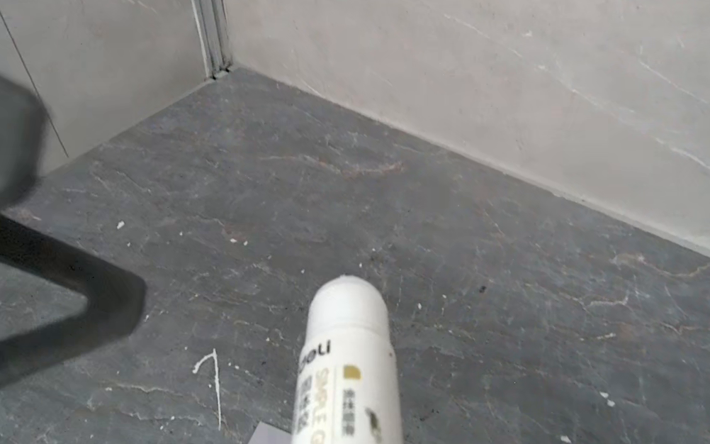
How far does the spot at pixel [603, 260] sit from the glue stick at [347, 413]?
Answer:
About 0.454 metres
How far does the spot at pixel [526, 353] sit from the spot at pixel [388, 439]?
Answer:
About 0.342 metres
How far does the spot at pixel [132, 386] sit from the spot at pixel [345, 51]?
Answer:
About 0.482 metres
How far does the spot at pixel [82, 5] sit from the spot at pixel [387, 70]?
Answer:
About 0.406 metres
closest to cam between the spot at pixel [526, 353] and the glue stick at [347, 413]?
Answer:
The glue stick at [347, 413]
Estimate the camera's range to the spot at pixel [387, 70].
Answer:
About 0.647 metres
Given the spot at pixel [345, 51] and the spot at pixel [603, 260], return the one closer to the camera.
Answer:
The spot at pixel [603, 260]
Could you check if the spot at pixel [82, 5] is closer to the camera than 0.81 metres?
Answer:
Yes
